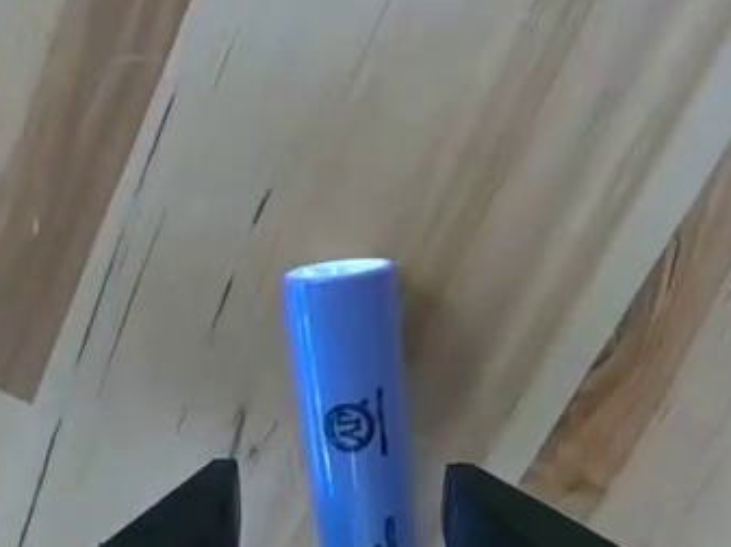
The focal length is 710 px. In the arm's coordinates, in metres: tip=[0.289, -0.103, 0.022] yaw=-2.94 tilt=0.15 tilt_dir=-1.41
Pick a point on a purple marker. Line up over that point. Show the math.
Purple marker: pixel (350, 480)
Spot straight below the gripper: (352, 491)
Offset right in the picture ≈ -0.001 m
Offset up in the picture ≈ 0.002 m
Picture right, in the arm's axes = (cos(yaw), sin(yaw)) = (cos(-2.94), sin(-2.94)) = (-0.980, -0.200)
Picture up, in the arm's axes = (-sin(yaw), cos(yaw)) = (0.200, -0.980)
Move = offset right × picture right + offset up × picture up = -0.001 × (-0.980, -0.200) + 0.002 × (0.200, -0.980) = (0.001, -0.002) m
Target = tip + move = (0.289, -0.103) + (0.001, -0.002) = (0.290, -0.105) m
Distance to move = √(0.001² + (-0.002)²) = 0.002 m
Lined up before moving (within 0.02 m)? 0.002 < 0.02, so yes
